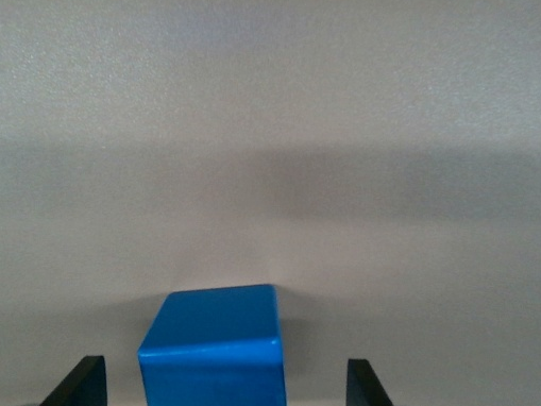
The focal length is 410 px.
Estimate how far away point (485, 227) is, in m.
0.178
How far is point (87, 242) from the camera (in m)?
0.178
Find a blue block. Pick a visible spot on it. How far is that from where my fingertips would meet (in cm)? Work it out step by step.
Where the fingertips would meet: at (230, 369), depth ≈ 16.4 cm
Blue block: at (210, 353), depth ≈ 13.6 cm
Forward = object depth − fingertip depth = 13.6 − 16.4 = -2.8 cm
Right of the fingertips ≈ -0.5 cm
Down from the fingertips ≈ -1.5 cm
Distance = √(forward² + right² + down²) = √((-2.8)² + (-0.5)² + (-1.5)²) = 3.2 cm
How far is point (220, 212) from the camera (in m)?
0.175
